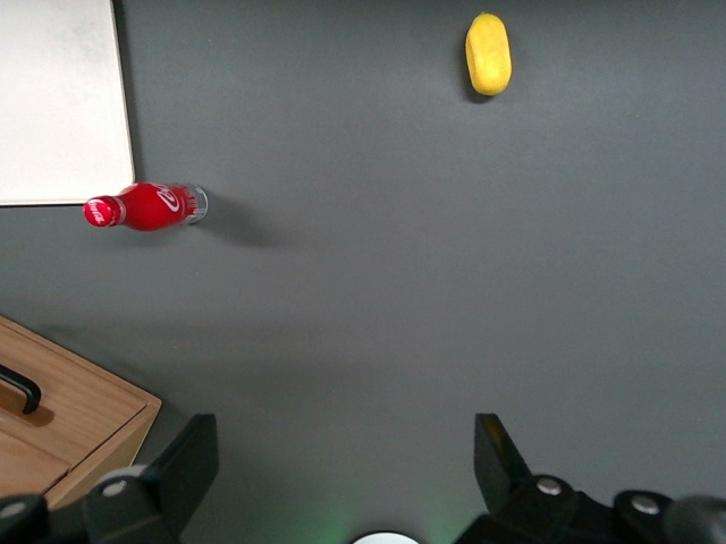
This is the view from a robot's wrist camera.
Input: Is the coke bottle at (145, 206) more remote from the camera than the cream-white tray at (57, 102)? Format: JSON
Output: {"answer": false}
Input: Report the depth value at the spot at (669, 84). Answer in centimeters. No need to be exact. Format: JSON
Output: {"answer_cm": 53}
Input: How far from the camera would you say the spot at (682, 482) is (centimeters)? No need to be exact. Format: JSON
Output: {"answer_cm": 64}
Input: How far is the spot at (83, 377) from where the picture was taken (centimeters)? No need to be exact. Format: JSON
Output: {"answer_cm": 57}
